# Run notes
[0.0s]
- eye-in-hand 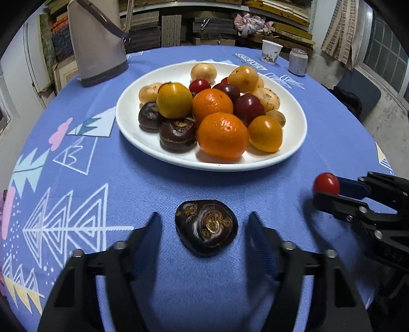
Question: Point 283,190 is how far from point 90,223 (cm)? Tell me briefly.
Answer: Best guess: 19.7 centimeters.

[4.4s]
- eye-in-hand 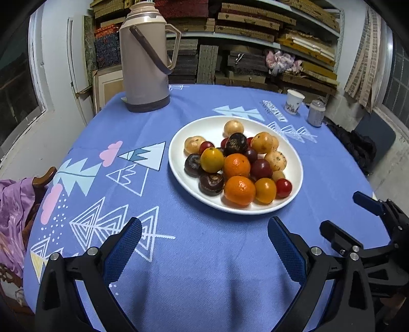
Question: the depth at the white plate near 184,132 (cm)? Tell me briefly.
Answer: I'd say 31.9 centimeters.

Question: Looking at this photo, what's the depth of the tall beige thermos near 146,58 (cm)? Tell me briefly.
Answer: Maybe 33.3 centimeters.

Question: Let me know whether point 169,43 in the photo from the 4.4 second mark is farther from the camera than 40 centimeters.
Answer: Yep

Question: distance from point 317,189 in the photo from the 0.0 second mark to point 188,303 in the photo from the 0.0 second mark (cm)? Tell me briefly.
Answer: I'd say 14.3 centimeters.

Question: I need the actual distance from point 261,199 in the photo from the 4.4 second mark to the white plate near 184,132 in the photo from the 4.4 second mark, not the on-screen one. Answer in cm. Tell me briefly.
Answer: 20.1 centimeters

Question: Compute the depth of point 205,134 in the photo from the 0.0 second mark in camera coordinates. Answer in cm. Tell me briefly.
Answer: Its depth is about 12.7 centimeters.

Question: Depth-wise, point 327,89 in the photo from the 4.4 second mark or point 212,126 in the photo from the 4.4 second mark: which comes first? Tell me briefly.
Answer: Going with point 212,126 in the photo from the 4.4 second mark.

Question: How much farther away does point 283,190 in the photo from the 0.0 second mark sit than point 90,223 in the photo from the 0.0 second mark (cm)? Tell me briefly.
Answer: Approximately 3.1 centimeters.

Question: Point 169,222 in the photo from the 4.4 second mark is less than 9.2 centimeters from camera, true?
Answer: Nope

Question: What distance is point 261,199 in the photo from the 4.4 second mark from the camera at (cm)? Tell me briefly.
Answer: Approximately 22.8 centimeters.

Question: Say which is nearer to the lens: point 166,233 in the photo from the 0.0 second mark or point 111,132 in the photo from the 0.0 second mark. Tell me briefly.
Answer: That would be point 166,233 in the photo from the 0.0 second mark.

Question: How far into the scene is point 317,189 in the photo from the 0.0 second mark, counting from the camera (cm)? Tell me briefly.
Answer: Looks like 11.4 centimeters.

